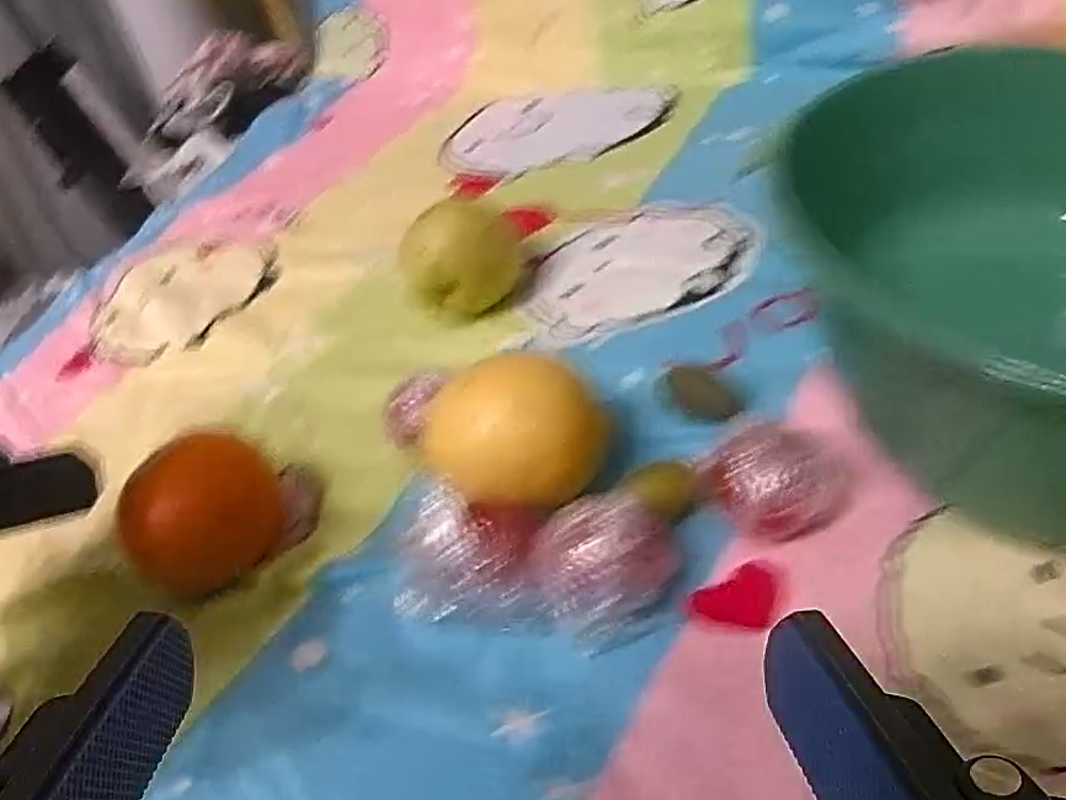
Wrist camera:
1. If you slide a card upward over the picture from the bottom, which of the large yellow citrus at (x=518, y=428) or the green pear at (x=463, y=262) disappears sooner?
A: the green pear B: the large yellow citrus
B
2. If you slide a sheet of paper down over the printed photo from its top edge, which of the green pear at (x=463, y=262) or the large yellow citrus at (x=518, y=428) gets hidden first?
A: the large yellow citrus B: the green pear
B
